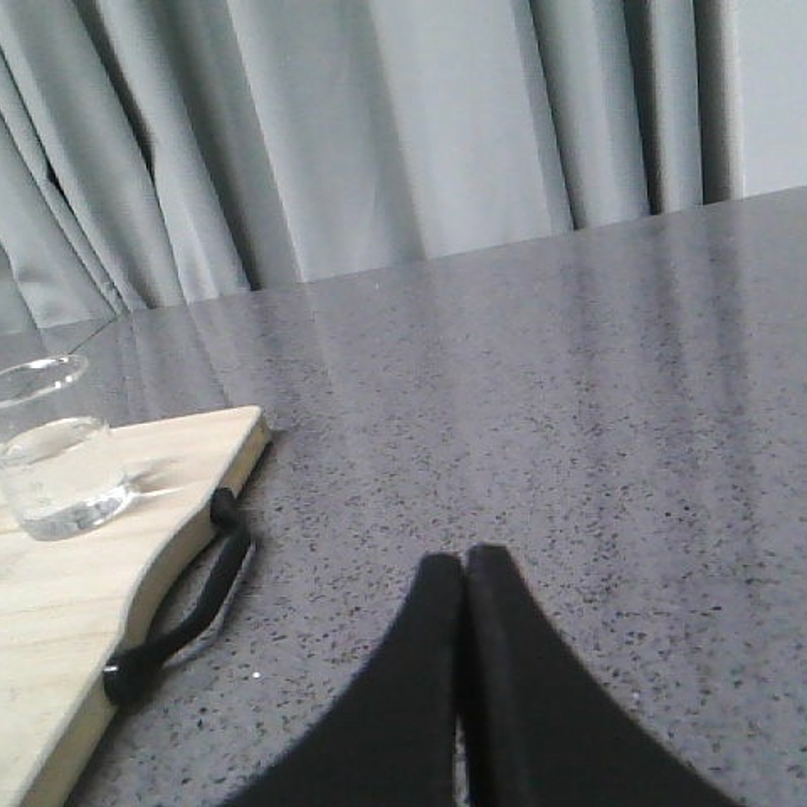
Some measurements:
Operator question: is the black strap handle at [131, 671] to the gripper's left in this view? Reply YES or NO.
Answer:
YES
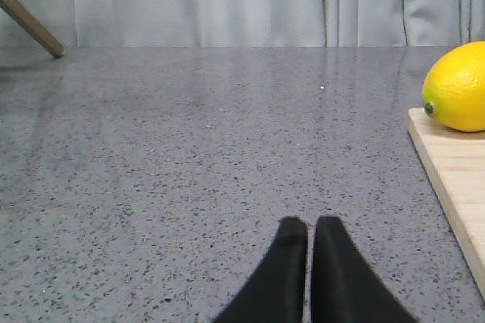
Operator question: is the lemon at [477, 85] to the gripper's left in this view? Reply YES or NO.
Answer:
NO
